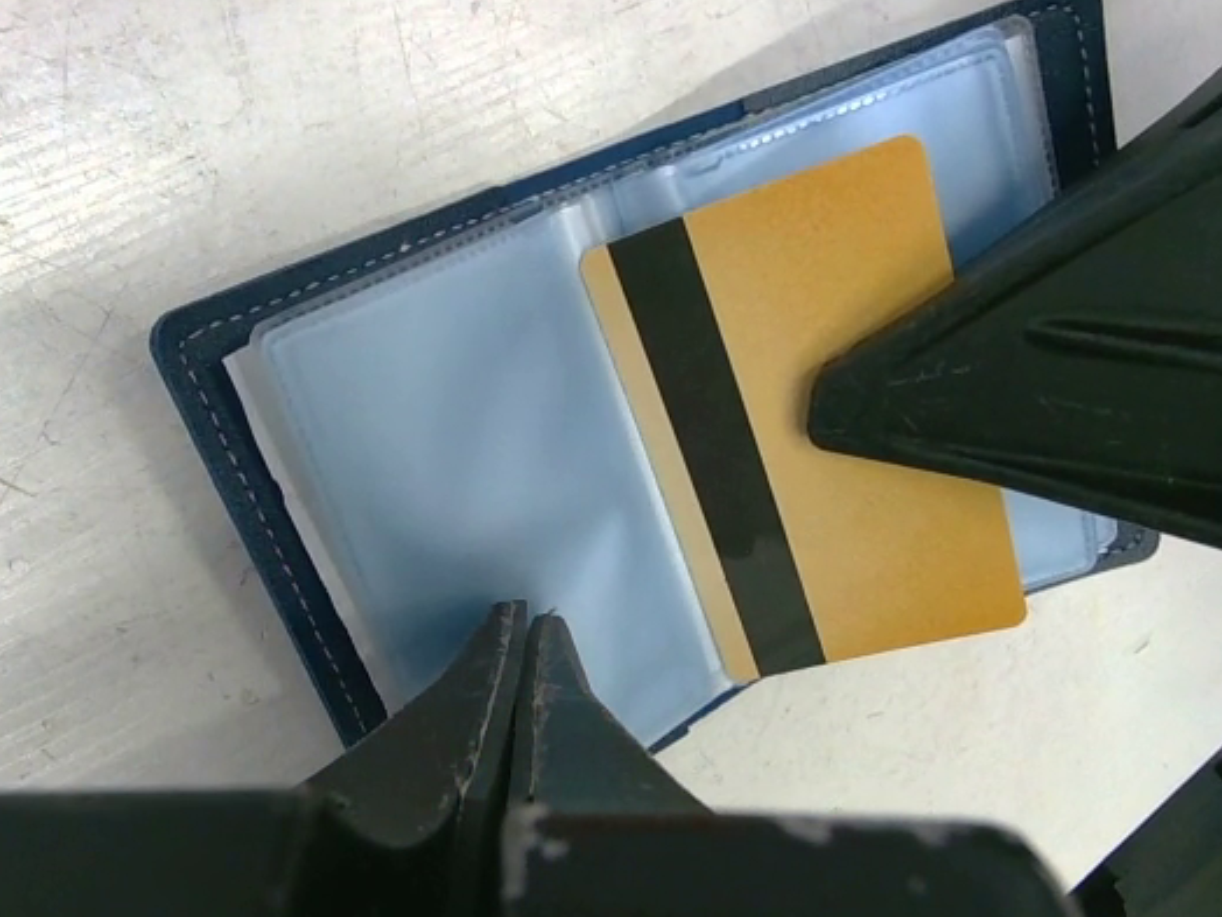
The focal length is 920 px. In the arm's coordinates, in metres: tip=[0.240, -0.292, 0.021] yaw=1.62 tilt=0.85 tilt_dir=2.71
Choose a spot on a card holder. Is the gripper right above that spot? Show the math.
Card holder: at (425, 423)
Going straight down, the gripper lands at: (505, 620)
Offset right in the picture: about -0.016 m
Offset up in the picture: about 0.034 m
Picture right, in the arm's axes = (cos(yaw), sin(yaw)) = (cos(1.62), sin(1.62)) = (-0.049, 0.999)
Picture up, in the arm's axes = (-sin(yaw), cos(yaw)) = (-0.999, -0.049)
Move = offset right * picture right + offset up * picture up = -0.016 * (-0.049, 0.999) + 0.034 * (-0.999, -0.049) = (-0.033, -0.018) m
Target = tip + move = (0.240, -0.292) + (-0.033, -0.018) = (0.207, -0.310) m
Length of the move = sqrt((-0.033)^2 + (-0.018)^2) = 0.038 m
Lined up (within 0.02 m)? 0.038 >= 0.02, so no
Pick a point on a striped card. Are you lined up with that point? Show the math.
Striped card: at (829, 528)
Going straight down, the gripper lands at: (505, 620)
Offset right in the picture: about 0.048 m
Offset up in the picture: about 0.017 m
Picture right, in the arm's axes = (cos(yaw), sin(yaw)) = (cos(1.62), sin(1.62)) = (-0.049, 0.999)
Picture up, in the arm's axes = (-sin(yaw), cos(yaw)) = (-0.999, -0.049)
Move = offset right * picture right + offset up * picture up = 0.048 * (-0.049, 0.999) + 0.017 * (-0.999, -0.049) = (-0.019, 0.047) m
Target = tip + move = (0.240, -0.292) + (-0.019, 0.047) = (0.221, -0.245) m
Length of the move = sqrt((-0.019)^2 + 0.047^2) = 0.051 m
Lined up (within 0.02 m)? 0.051 >= 0.02, so no
